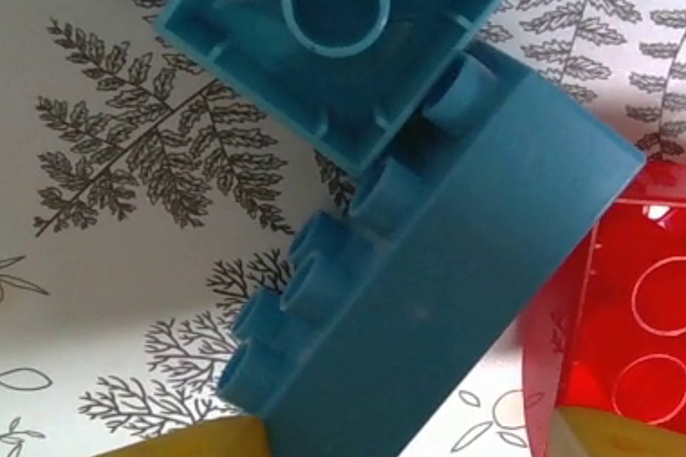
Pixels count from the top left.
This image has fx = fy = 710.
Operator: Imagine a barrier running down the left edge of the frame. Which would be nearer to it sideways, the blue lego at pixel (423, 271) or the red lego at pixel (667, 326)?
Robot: the blue lego
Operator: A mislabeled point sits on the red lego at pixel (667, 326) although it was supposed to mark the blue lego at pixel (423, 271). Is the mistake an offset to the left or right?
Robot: right
